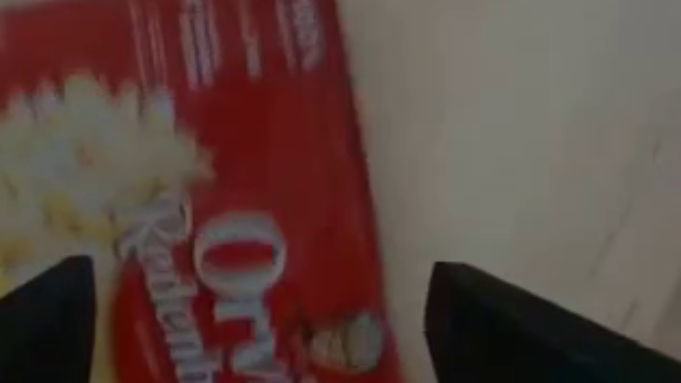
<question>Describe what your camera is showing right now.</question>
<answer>A red package printed with a picture of popcorn lies on a pale surface, with dark gripper fingers reaching in from the lower left and lower right.</answer>
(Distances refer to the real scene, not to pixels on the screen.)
<question>how far away is the point at (625, 210) from the point at (617, 317)</question>
<answer>1 in.</answer>
<question>which is nearer, the point at (617, 317) or the red popcorn bag at pixel (163, 189)</question>
<answer>The red popcorn bag at pixel (163, 189).</answer>
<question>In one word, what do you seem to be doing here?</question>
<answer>Grasping</answer>
<question>Give the depth of the point at (465, 241) relative to the camera.</question>
<answer>6 in.</answer>
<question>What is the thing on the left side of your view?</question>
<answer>A red popcorn package</answer>
<question>what's the real distance the red popcorn bag at pixel (163, 189) to the point at (537, 96)</question>
<answer>3 in.</answer>
